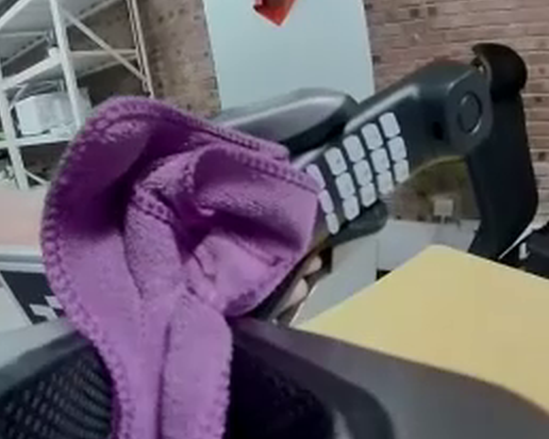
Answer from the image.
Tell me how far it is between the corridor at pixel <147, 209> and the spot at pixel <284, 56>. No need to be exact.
I don't see a corridor.
